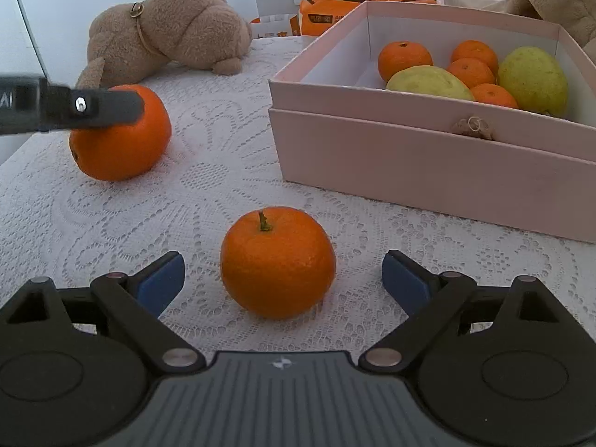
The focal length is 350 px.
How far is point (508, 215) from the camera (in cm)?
15.3
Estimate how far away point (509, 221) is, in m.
0.155
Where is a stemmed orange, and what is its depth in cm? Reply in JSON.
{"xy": [277, 263], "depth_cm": 12.6}
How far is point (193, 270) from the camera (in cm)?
17.4
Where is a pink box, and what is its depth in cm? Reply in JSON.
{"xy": [440, 159], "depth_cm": 15.5}
